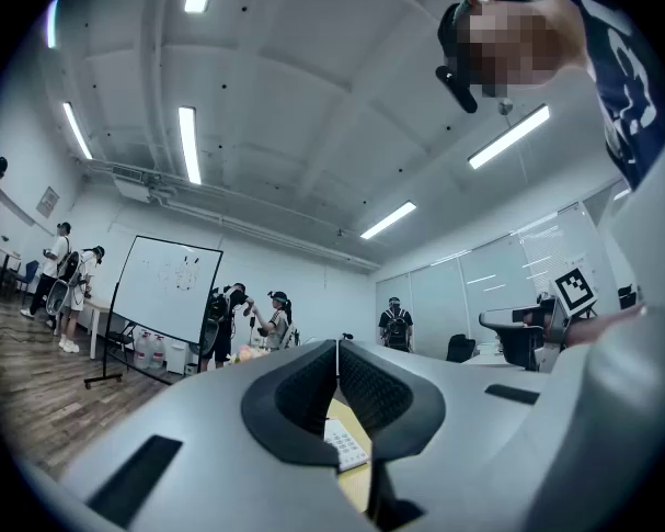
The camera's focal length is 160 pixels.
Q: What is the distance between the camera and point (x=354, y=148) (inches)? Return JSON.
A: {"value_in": 96.5}
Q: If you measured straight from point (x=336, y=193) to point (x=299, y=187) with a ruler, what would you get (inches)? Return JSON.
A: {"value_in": 32.3}
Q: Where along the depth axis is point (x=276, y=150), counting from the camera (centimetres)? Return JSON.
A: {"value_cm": 251.0}
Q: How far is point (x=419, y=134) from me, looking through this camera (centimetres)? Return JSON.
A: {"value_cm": 203.1}
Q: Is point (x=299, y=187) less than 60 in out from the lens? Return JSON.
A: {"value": false}
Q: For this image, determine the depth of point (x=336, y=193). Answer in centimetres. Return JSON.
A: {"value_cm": 345.0}
